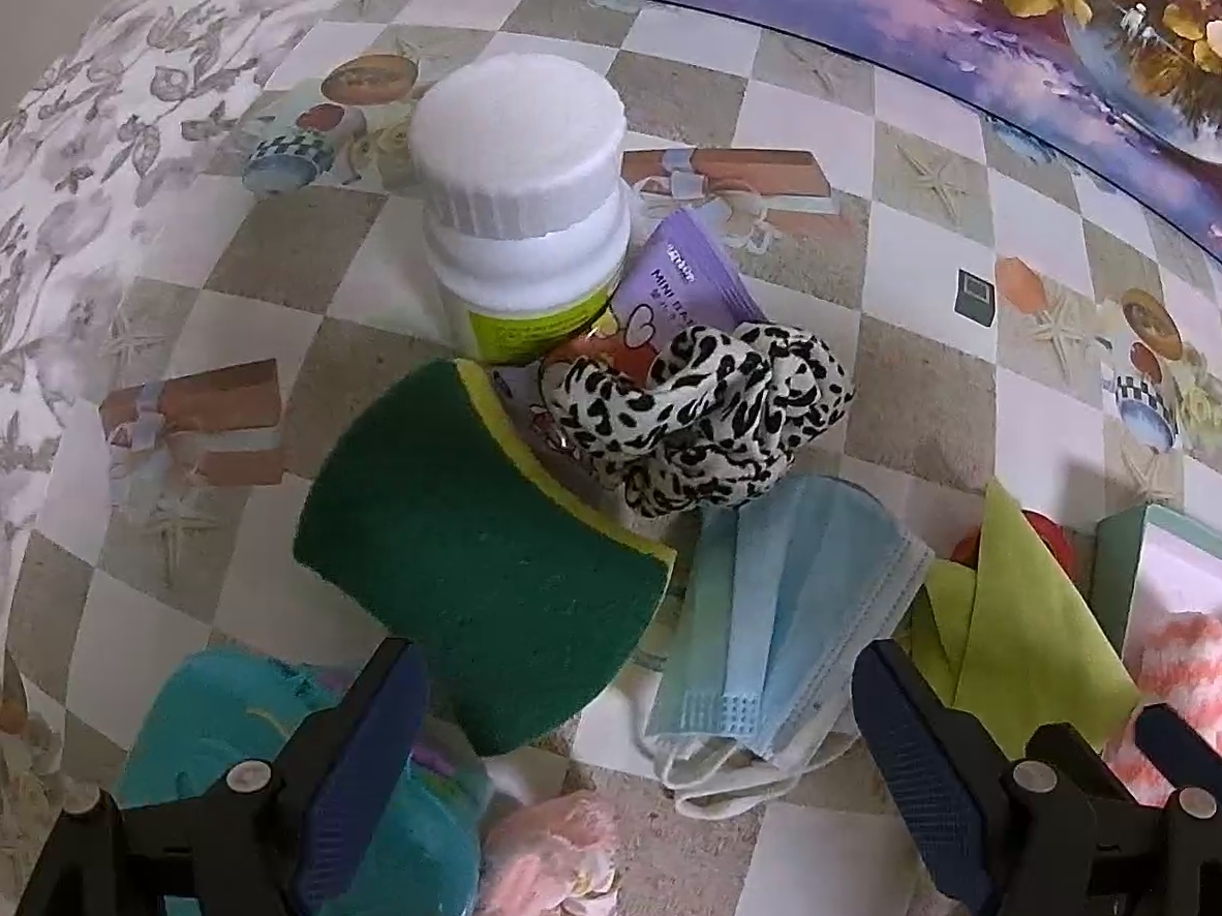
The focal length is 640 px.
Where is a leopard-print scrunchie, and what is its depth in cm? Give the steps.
Pixel: (722, 415)
Endpoints: (680, 331), (730, 504)
Span in pixels = √((730 - 680)² + (504 - 331)²) = 180 px
Physical span ≈ 4.3 cm
Distance = focal length × physical span / span in pixels = 640 × 4.3 / 180 = 15.3 cm
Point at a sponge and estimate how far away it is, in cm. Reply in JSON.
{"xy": [434, 517], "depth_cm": 15.7}
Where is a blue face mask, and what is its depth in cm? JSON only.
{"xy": [807, 573], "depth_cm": 18.0}
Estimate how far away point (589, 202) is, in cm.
13.3
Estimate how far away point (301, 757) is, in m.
0.074
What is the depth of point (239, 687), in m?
0.104
